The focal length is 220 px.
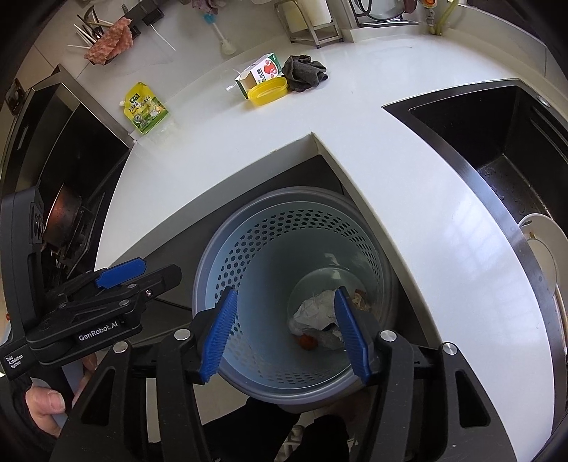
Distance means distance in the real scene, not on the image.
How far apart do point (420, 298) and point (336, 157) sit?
0.486 ft

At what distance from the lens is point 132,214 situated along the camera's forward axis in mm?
330

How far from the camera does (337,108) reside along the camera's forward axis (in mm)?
236

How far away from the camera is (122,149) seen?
0.56 m

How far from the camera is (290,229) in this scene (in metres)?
0.35

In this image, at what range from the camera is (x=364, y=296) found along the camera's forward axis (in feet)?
1.36

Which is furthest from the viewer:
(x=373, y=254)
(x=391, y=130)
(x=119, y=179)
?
(x=119, y=179)

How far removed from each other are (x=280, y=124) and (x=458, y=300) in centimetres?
27.5

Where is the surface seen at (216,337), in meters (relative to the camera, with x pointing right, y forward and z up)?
(-0.030, 0.084, -0.041)

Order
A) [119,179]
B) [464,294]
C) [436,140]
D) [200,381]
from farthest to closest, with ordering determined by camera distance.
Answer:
1. [119,179]
2. [436,140]
3. [464,294]
4. [200,381]

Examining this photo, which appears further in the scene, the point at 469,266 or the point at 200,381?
the point at 469,266

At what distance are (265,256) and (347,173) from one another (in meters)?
0.24

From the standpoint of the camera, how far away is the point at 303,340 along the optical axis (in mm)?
428

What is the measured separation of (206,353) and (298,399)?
0.17 meters

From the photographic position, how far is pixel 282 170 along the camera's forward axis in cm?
26.6

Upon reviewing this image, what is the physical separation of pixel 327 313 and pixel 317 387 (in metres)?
0.23

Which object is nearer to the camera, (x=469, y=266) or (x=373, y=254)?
(x=469, y=266)

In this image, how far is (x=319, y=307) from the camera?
419 mm

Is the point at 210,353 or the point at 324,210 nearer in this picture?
the point at 210,353

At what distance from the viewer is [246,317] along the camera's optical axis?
36.7 centimetres

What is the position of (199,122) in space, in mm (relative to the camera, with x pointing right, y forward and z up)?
(-181, 385, 254)

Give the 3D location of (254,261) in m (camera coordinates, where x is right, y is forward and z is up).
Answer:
(-0.055, 0.378, -0.033)

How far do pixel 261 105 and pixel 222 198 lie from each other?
0.18 m
